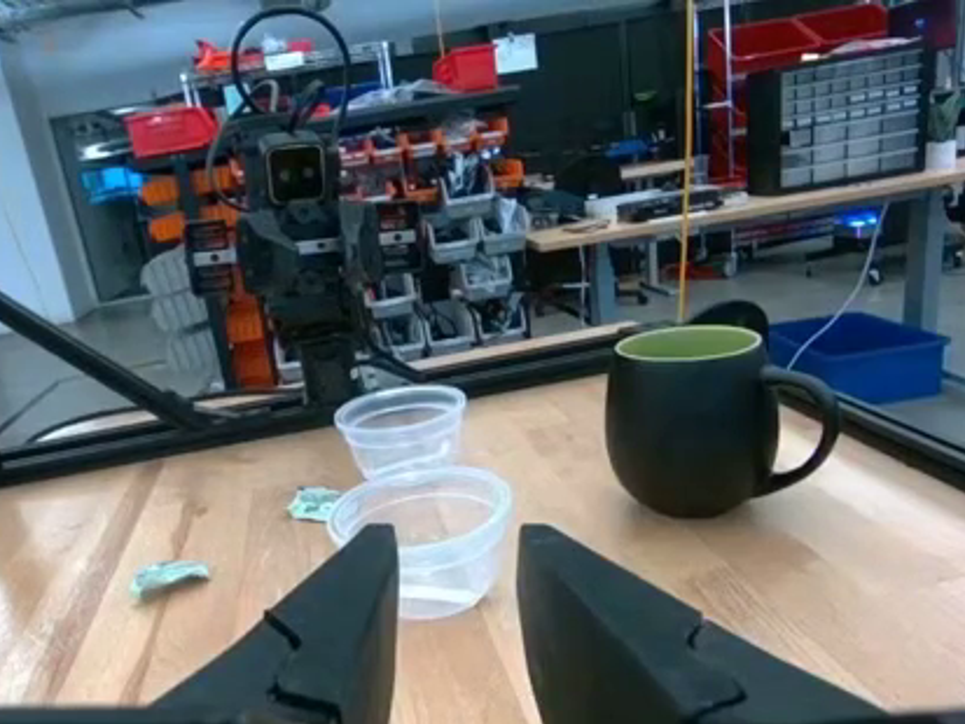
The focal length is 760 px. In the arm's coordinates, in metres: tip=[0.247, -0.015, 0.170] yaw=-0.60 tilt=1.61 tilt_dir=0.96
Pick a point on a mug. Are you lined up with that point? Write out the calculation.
Mug: at (690, 400)
Spot straight below the gripper: below the picture
Error right in the picture ~ 0.150 m
Error up in the picture ~ 0.315 m
Picture right, in the arm's axes = (cos(yaw), sin(yaw)) = (cos(-0.60), sin(-0.60)) = (0.825, -0.565)
Picture up, in the arm's axes = (-sin(yaw), cos(yaw)) = (0.565, 0.825)
Move = error right * picture right + error up * picture up = 0.150 * (0.825, -0.565) + 0.315 * (0.565, 0.825) = (0.302, 0.175) m
New position = tip + move = (0.247, -0.015) + (0.302, 0.175) = (0.549, 0.160) m
Distance to move = sqrt(0.302**2 + 0.175**2) = 0.349 m
Lined up (within 0.02 m)? 0.349 >= 0.02, so no
